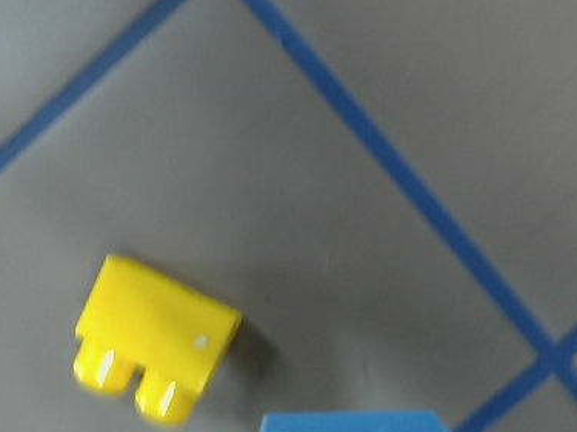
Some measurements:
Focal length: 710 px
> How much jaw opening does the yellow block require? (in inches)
2.5 in
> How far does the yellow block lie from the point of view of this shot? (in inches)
12.4 in
